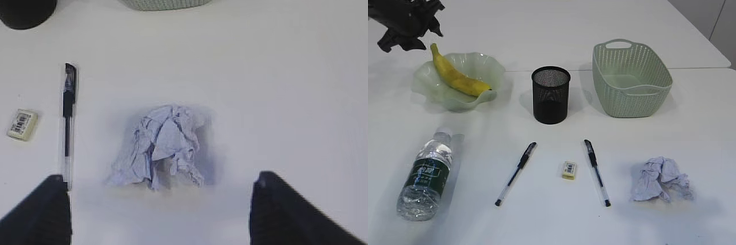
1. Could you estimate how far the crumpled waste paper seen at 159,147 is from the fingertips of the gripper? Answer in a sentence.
The crumpled waste paper seen at 159,147 is 26.7 cm away.
